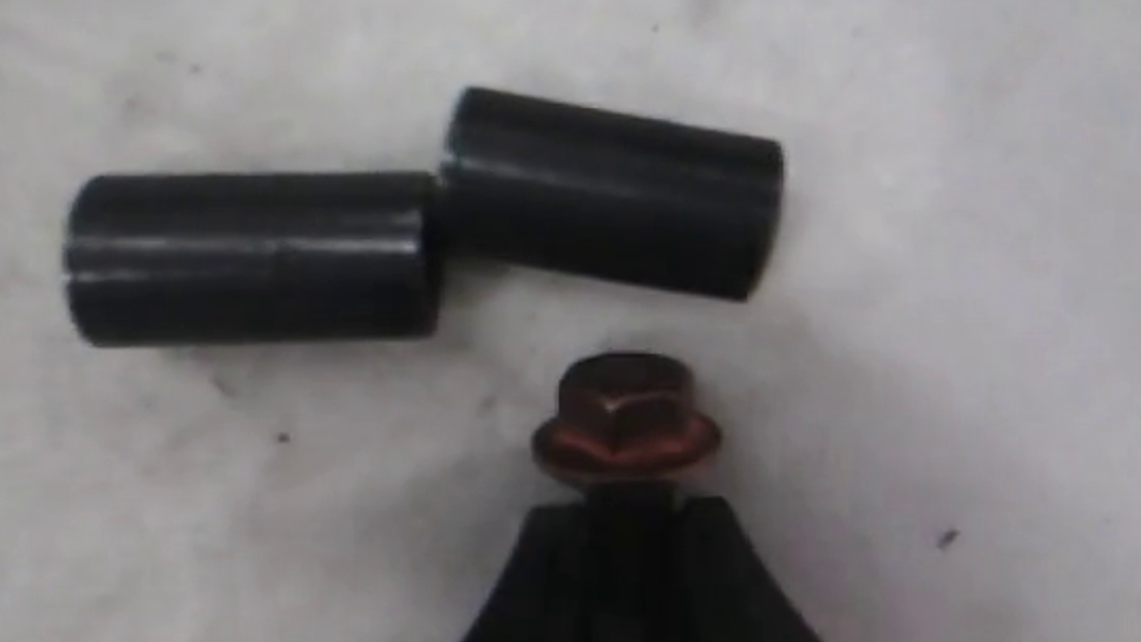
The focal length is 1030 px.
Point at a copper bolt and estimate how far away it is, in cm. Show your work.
Location: (627, 426)
Edges: (545, 421), (703, 411)
Span in the image = √((703 − 545)² + (421 − 411)²) = 158 px
Actual span ≈ 1.6 cm
Distance = focal length × actual span ÷ span in the image = 1030 × 1.6 ÷ 158 = 10.4 cm
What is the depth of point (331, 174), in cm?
9.1
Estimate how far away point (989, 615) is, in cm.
11.2
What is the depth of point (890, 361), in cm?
10.6
